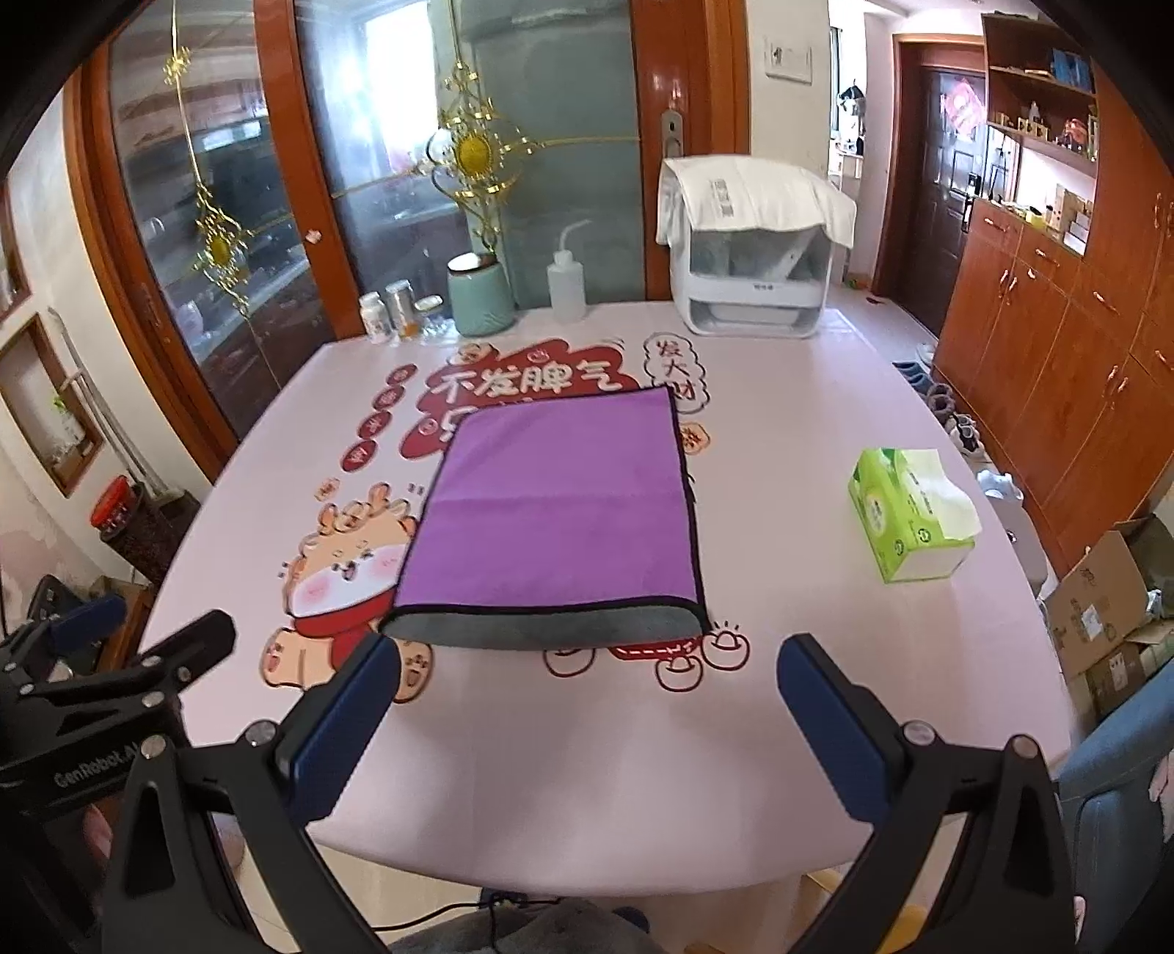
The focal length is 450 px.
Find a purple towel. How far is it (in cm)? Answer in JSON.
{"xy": [556, 534], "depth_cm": 44.6}
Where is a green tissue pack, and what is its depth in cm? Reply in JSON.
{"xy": [919, 521], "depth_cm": 33.8}
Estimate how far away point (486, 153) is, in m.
0.603
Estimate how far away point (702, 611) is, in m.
0.356
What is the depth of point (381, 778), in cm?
29.4
